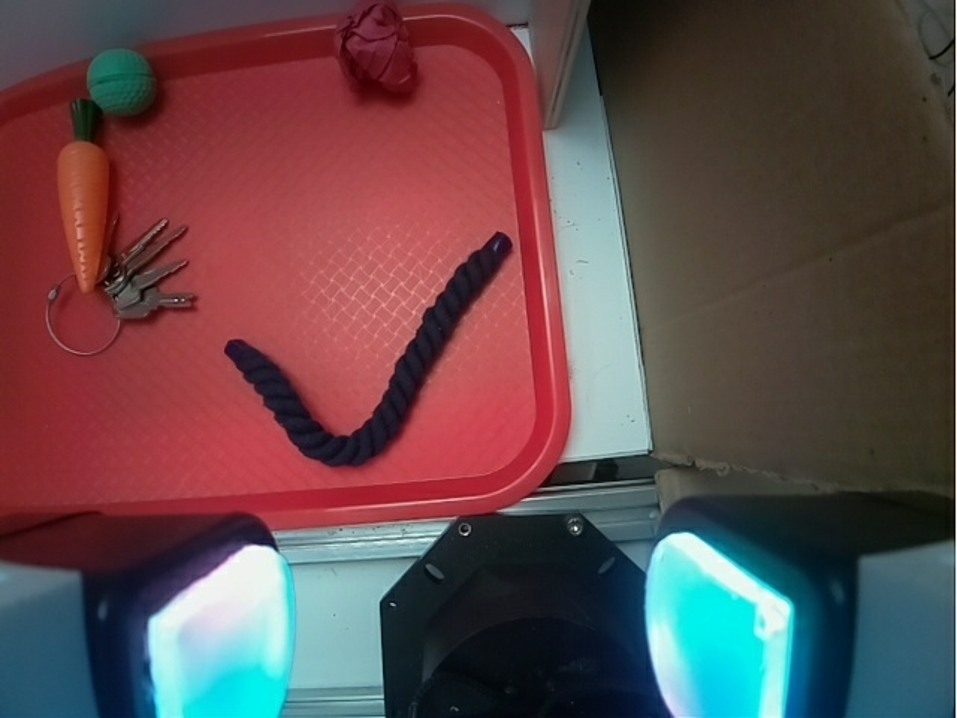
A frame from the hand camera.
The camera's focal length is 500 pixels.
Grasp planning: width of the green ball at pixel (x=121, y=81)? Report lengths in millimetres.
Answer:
Something like 42mm.
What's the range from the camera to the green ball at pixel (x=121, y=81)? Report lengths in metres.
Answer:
Maybe 0.285m.
